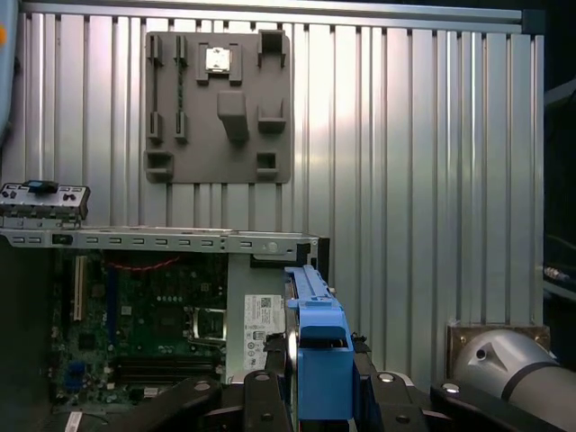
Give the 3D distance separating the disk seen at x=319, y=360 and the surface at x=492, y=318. approx 52.2cm
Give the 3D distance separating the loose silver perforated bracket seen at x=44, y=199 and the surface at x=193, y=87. approx 24.6cm
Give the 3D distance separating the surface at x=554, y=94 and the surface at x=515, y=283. approx 98.1cm
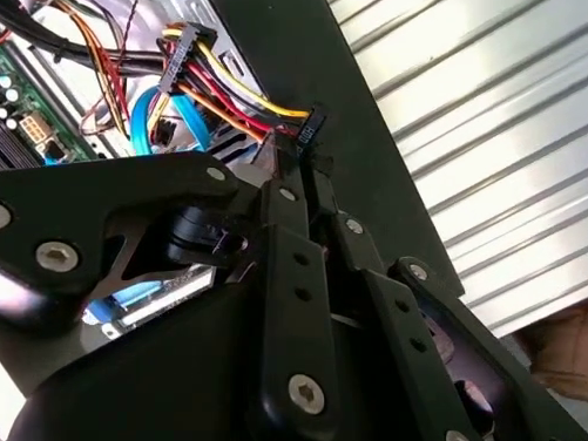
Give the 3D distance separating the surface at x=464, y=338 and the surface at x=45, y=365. approx 8.7cm
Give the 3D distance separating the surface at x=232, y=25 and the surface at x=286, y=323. approx 12.7cm
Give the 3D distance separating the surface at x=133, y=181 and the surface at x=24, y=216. approx 2.5cm
